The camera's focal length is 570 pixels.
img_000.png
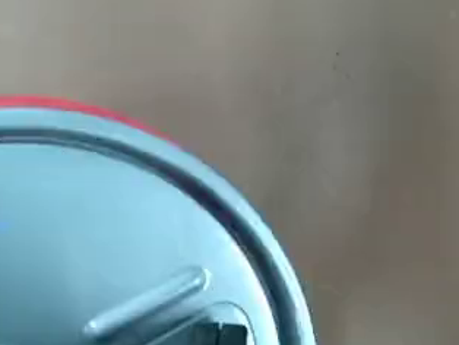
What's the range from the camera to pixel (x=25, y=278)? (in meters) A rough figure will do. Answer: 0.14
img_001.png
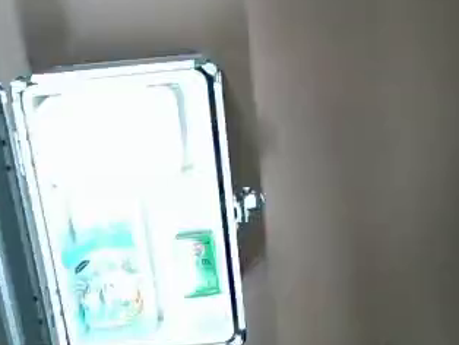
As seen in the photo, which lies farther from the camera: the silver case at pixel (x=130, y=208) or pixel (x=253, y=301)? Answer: pixel (x=253, y=301)
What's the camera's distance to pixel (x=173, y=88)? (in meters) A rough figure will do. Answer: 0.45
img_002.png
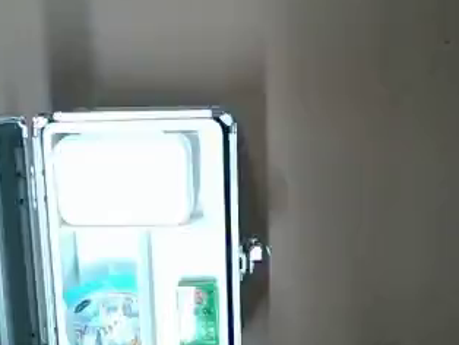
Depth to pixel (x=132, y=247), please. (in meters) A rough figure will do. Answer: 0.50
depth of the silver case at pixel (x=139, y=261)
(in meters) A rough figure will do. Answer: 0.50
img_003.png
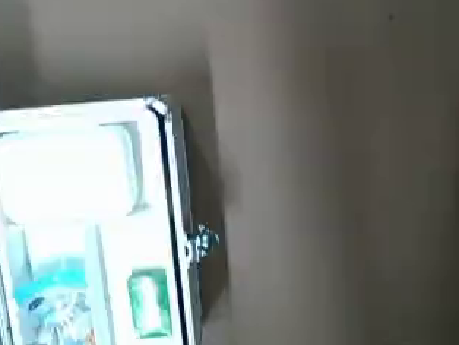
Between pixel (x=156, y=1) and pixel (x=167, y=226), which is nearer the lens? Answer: pixel (x=167, y=226)
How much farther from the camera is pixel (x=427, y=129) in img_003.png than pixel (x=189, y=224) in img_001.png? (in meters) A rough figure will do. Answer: 0.08
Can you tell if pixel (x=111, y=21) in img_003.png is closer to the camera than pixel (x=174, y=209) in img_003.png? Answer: no
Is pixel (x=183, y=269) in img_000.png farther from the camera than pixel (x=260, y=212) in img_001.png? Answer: no
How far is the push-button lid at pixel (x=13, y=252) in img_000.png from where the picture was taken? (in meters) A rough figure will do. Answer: 0.14
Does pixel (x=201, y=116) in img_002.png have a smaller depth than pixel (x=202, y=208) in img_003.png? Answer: yes
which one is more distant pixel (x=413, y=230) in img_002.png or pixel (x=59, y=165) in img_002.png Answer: pixel (x=413, y=230) in img_002.png
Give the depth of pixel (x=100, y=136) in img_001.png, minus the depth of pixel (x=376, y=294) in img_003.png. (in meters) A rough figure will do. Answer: -0.14
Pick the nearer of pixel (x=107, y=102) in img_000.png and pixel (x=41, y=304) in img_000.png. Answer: pixel (x=41, y=304) in img_000.png
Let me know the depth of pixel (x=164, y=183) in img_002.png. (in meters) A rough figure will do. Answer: 0.47
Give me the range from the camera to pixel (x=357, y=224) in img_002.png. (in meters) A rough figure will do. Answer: 0.59
